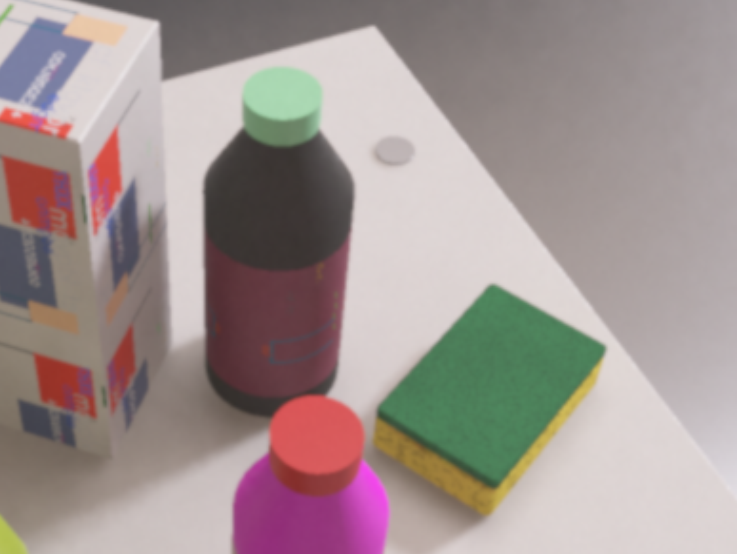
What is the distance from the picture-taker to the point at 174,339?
647mm

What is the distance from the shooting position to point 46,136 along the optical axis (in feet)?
1.527

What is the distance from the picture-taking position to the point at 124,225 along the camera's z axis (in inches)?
20.94

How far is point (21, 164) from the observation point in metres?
0.479

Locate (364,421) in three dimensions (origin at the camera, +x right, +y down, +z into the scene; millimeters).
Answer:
(-2, 64, 625)

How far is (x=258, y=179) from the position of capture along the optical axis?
53.2 cm

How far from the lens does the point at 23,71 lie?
0.484m

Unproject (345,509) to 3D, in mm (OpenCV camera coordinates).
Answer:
(-7, 74, 454)

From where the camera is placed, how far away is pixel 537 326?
2.080 feet

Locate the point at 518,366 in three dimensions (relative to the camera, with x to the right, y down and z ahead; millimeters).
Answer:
(65, 39, 618)

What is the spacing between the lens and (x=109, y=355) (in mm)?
556

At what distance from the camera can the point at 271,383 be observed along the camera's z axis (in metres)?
0.604
